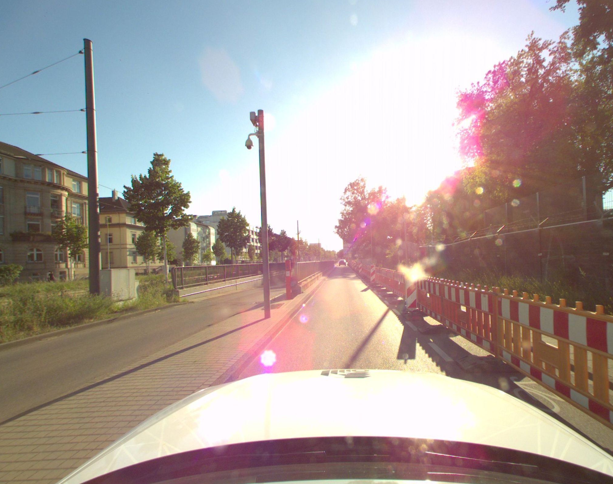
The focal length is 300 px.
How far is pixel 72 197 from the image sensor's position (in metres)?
51.5

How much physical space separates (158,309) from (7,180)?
46313 millimetres

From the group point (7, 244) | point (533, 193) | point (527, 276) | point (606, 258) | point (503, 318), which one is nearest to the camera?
point (503, 318)

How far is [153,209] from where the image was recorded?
15215 mm

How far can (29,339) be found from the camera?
6768 millimetres

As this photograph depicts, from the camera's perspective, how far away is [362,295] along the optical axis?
12.8 meters

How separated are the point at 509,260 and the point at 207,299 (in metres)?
13.3

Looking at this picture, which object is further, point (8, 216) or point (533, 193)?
point (8, 216)

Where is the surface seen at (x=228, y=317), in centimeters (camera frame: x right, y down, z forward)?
(-208, 205, 836)

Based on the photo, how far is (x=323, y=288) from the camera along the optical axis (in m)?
16.2

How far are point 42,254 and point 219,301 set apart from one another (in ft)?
144

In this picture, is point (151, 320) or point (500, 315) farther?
point (151, 320)

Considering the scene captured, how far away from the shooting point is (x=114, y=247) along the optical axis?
204 feet

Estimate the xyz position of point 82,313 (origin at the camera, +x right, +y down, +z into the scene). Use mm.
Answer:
(-6213, 2024, 9067)

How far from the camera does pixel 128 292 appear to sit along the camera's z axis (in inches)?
446

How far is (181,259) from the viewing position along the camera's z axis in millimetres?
82154

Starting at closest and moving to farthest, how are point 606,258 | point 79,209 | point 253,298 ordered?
point 606,258, point 253,298, point 79,209

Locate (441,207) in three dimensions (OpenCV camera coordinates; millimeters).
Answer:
(24381, -6143, 50711)

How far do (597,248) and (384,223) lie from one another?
60.6 meters

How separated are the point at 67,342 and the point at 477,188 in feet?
116

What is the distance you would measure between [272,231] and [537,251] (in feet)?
96.7

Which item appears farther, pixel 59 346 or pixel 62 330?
pixel 62 330

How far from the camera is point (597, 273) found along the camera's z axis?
657cm
